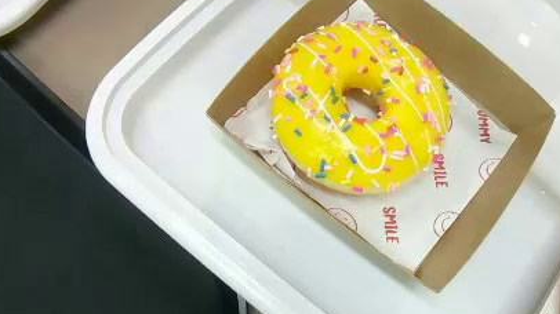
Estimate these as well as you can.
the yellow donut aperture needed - 8.9 cm
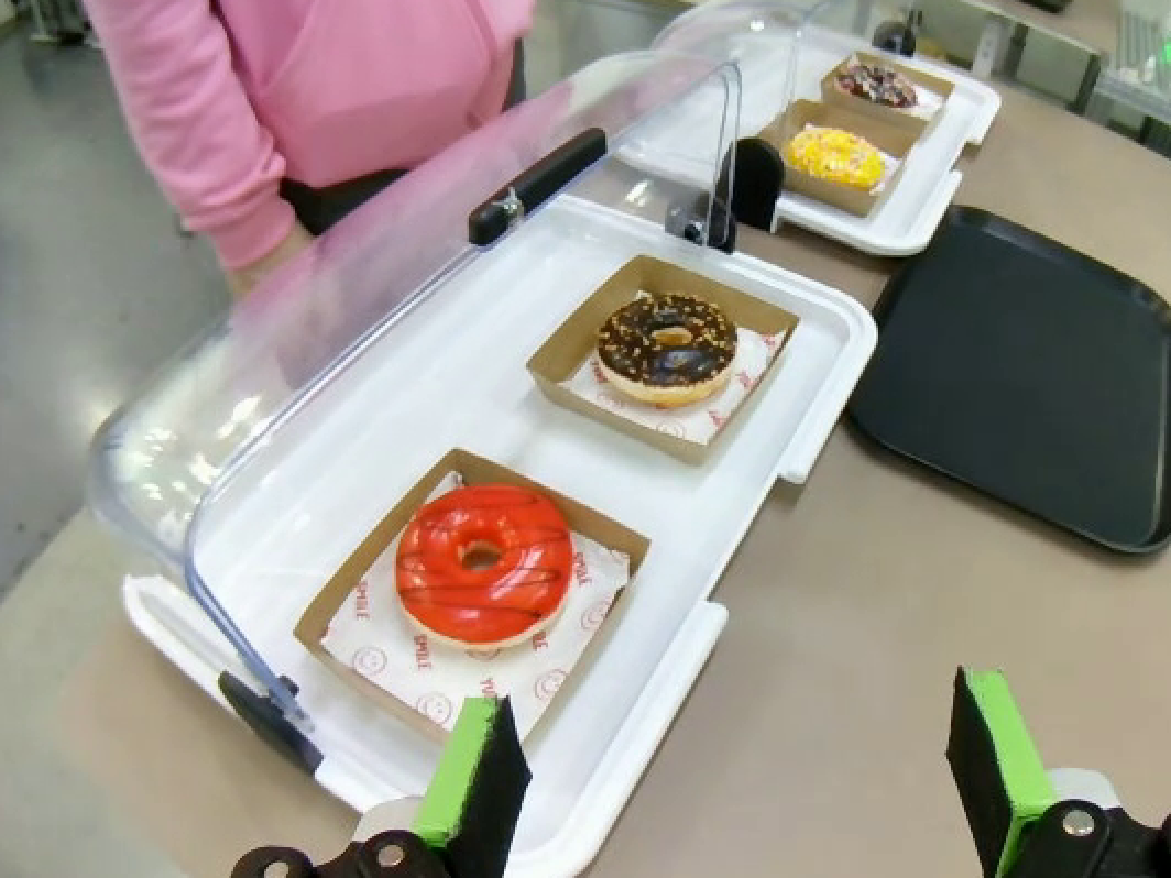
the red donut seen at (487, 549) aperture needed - 9.2 cm
